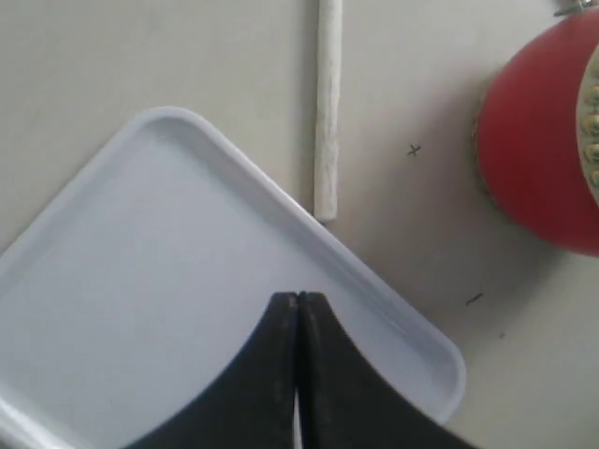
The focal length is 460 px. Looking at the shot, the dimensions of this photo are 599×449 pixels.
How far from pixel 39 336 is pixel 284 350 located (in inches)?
8.92

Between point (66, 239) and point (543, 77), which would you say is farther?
point (66, 239)

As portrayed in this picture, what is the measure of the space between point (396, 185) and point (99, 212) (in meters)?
0.18

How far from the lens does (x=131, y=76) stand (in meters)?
0.27

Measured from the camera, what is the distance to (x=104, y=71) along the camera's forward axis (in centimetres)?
26.4

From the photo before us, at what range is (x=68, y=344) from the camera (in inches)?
10.28

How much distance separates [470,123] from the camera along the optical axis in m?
0.30

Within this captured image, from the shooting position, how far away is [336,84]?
28.7cm

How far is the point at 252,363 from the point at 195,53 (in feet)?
0.75

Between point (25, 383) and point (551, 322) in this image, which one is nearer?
point (25, 383)

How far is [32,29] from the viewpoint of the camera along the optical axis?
257 mm

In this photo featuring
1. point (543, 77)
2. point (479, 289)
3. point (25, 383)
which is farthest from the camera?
point (479, 289)

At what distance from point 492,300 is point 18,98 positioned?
31.2cm

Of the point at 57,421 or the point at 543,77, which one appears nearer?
the point at 543,77

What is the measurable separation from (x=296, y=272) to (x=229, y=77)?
0.12 metres

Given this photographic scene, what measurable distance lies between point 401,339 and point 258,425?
0.25m

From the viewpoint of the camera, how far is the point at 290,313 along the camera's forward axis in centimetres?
10.1

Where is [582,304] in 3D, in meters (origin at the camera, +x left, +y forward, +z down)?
(-0.195, 0.319, 0.069)

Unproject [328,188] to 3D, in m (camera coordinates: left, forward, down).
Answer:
(-0.019, 0.286, -0.010)

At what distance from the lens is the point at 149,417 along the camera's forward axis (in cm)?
26.9

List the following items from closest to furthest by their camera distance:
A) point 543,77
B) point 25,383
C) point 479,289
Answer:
point 543,77 → point 25,383 → point 479,289

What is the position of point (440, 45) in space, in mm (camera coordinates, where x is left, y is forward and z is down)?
(-92, 298, -102)

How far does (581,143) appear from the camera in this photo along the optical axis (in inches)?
8.32
